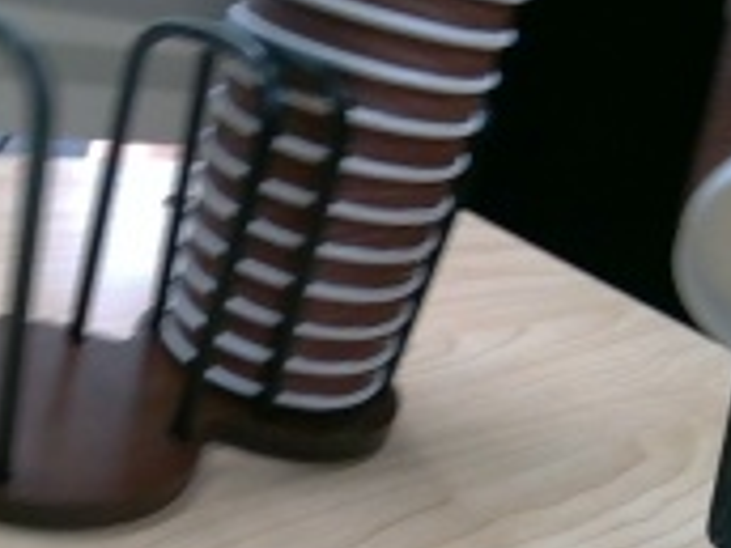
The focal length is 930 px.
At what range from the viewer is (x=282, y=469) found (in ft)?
1.02

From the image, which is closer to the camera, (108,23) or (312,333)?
(312,333)

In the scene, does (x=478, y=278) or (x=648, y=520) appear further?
(x=478, y=278)

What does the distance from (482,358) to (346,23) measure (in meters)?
0.23

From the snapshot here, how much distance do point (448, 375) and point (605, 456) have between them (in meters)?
0.08

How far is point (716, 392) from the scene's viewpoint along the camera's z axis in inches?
20.62

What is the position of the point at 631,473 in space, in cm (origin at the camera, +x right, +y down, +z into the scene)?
(10.8, 8.4, 39.7)

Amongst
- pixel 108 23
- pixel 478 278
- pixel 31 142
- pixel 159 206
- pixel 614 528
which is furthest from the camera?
pixel 108 23

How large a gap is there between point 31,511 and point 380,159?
14.6 centimetres

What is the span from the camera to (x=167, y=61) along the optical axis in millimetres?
1861

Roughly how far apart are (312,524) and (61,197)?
0.28 m

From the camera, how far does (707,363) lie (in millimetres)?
568

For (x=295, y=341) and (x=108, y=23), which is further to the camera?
(x=108, y=23)

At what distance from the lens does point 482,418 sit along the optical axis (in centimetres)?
40.0

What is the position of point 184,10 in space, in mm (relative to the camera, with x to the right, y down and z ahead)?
(-361, -518, 1843)

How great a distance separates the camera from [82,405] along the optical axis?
0.28 meters

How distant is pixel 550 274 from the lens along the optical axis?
0.64 meters

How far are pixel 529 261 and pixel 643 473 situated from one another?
0.27 m

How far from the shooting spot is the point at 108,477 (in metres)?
0.26

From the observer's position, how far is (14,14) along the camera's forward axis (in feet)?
5.25

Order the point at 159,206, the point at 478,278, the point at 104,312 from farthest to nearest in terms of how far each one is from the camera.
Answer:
1. the point at 478,278
2. the point at 159,206
3. the point at 104,312

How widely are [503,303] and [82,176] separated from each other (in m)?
0.26

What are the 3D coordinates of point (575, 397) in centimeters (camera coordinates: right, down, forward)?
(9.8, 6.0, 45.6)
